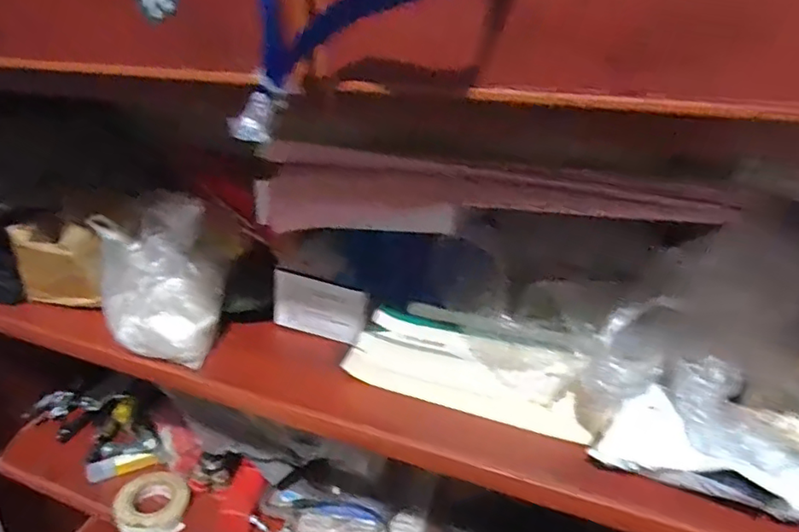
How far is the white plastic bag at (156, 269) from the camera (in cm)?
49.7
